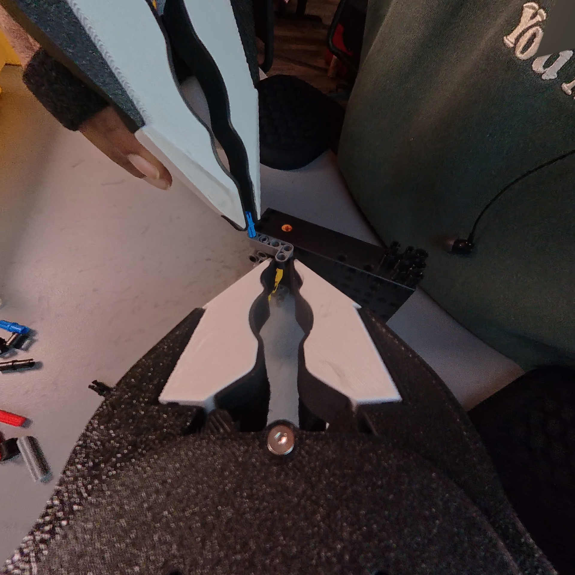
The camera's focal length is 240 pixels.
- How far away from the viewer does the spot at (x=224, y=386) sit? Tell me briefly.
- The depth at the spot at (x=224, y=386) is 67 mm.
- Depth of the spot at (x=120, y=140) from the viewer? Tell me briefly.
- The depth at the spot at (x=120, y=140) is 109 mm.
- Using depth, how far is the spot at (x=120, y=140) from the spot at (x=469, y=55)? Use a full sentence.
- Taking depth into account, the spot at (x=120, y=140) and the spot at (x=469, y=55) are 213 mm apart.
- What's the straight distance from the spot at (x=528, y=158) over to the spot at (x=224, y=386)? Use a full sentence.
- The direct distance between the spot at (x=528, y=158) and the spot at (x=224, y=386) works out to 213 mm.
